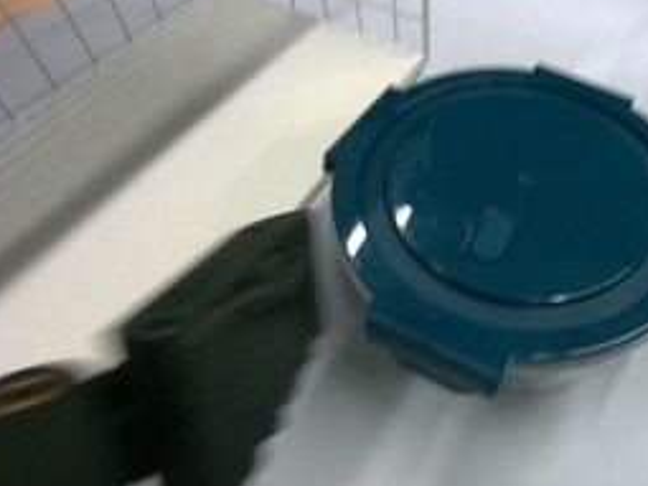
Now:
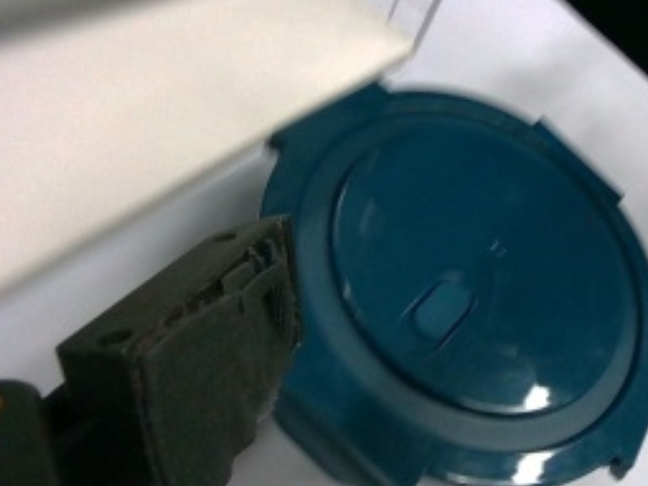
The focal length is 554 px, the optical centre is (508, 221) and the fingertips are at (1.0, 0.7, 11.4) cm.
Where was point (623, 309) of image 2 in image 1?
out of view
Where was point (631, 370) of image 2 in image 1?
out of view
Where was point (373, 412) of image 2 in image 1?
[460, 326]
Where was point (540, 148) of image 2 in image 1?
[542, 88]
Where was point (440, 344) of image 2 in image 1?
[499, 263]
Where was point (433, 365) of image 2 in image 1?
[498, 280]
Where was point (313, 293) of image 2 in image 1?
[389, 257]
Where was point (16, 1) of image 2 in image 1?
[133, 141]
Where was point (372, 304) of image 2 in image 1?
[436, 250]
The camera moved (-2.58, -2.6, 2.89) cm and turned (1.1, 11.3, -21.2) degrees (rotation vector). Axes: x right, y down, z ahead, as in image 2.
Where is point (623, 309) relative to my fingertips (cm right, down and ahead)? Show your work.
Match in image 1: out of view, so can't triangulate
Depth by eye ≈ 20.1 cm
Right of the camera = (x − centre x) × depth / focal length = (623 − 508) × 20.1 / 554 = 4.2 cm
Down from the camera = (y − centre y) × depth / focal length = (309 − 221) × 20.1 / 554 = 3.2 cm
Offset = (right, down, depth) − fingertips = (4.2, 3.2, 20.1) − (1.0, 0.7, 11.4) = (3.2, 2.5, 8.7) cm
Is that point where the fingertips would close? no
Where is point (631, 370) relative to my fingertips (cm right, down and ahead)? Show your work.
Match in image 1: out of view, so can't triangulate
Depth by eye ≈ 19.2 cm
Right of the camera = (x − centre x) × depth / focal length = (631 − 508) × 19.2 / 554 = 4.3 cm
Down from the camera = (y − centre y) × depth / focal length = (370 − 221) × 19.2 / 554 = 5.2 cm
Offset = (right, down, depth) − fingertips = (4.3, 5.2, 19.2) − (1.0, 0.7, 11.4) = (3.3, 4.5, 7.8) cm
Is that point where the fingertips would close? no
